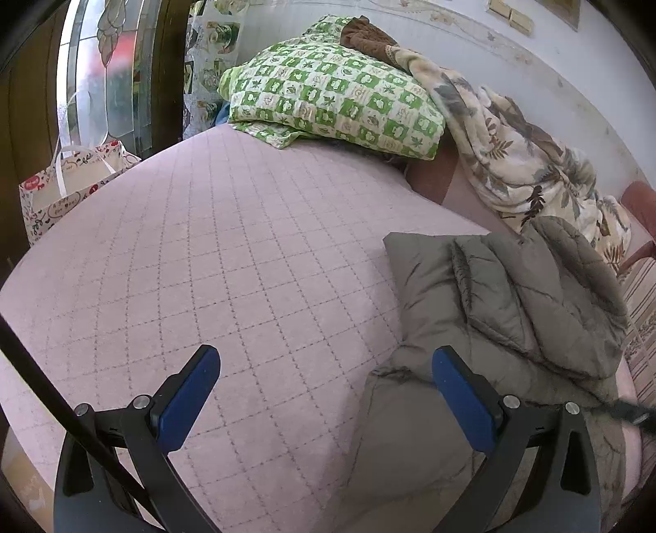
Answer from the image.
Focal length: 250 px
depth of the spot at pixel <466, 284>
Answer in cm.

21.3 cm or so.

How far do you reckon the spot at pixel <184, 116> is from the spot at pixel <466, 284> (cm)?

Just about 93.3 cm.

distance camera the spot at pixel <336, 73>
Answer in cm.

It's about 40.1 cm away.

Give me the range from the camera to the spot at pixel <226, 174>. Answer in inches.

It's about 15.0 in away.

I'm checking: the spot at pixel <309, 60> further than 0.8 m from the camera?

No.

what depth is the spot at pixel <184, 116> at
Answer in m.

Around 0.638 m.

